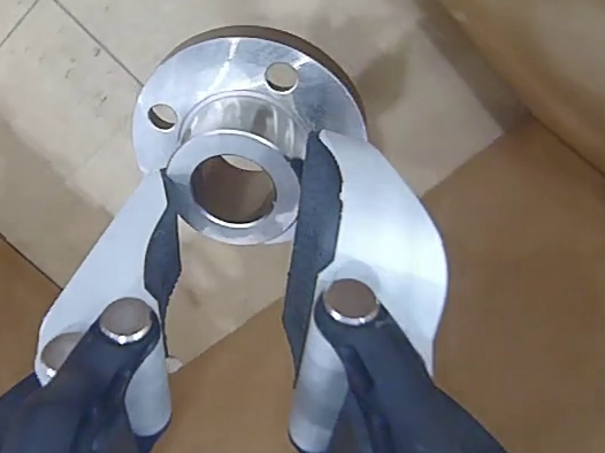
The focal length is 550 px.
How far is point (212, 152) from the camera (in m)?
0.12
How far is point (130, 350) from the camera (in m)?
0.08
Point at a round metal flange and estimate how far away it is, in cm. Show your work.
Location: (231, 105)
Opposite edges: (160, 65), (297, 170)
Span in the image = √((297 − 160)² + (170 − 65)²) = 173 px
Real span ≈ 3.9 cm
Distance from the camera = focal length × real span ÷ span in the image = 550 × 3.9 ÷ 173 = 12.4 cm
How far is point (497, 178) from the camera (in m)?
0.21
